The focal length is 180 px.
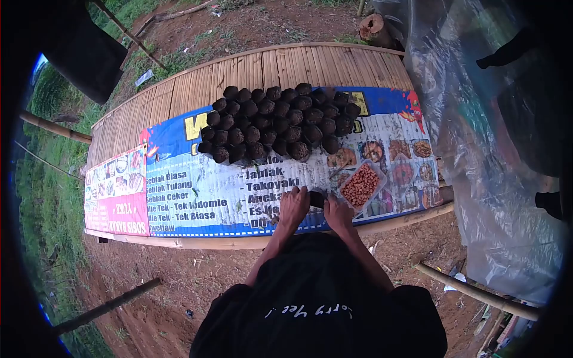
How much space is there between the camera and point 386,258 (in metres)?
1.359

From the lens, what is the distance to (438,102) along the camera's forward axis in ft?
2.337

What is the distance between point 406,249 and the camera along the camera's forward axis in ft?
4.431

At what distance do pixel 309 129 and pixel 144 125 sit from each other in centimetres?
88.3

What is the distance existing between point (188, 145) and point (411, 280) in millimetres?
2152

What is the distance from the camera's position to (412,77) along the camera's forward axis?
725 mm

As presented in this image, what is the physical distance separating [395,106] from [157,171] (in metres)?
1.129

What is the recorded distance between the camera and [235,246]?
64.6cm

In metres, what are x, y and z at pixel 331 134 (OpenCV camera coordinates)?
(0.131, -0.158, 0.608)

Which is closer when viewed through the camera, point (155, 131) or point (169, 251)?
point (155, 131)

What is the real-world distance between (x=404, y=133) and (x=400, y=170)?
0.165m

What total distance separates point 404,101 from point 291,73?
0.537 metres

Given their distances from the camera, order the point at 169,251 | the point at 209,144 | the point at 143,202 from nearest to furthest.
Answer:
1. the point at 209,144
2. the point at 143,202
3. the point at 169,251

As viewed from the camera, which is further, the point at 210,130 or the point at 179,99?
the point at 179,99

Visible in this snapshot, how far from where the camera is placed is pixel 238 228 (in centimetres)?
64.8

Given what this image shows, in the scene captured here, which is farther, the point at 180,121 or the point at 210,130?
the point at 180,121

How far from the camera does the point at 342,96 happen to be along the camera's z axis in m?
0.632

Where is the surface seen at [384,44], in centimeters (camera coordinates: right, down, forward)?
(56.2, -83.4, 79.1)

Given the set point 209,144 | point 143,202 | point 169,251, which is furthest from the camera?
point 169,251

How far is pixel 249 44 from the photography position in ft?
5.937

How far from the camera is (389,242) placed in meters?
1.376

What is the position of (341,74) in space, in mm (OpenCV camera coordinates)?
(213, -473, 698)

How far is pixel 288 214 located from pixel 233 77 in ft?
2.174
